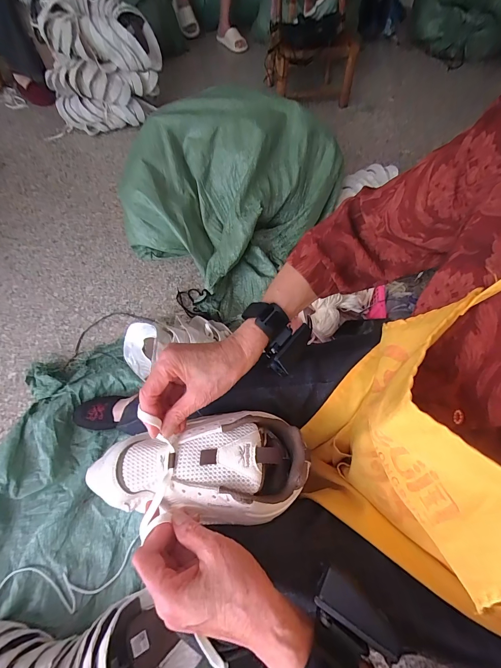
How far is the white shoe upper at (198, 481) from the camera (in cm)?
32.8
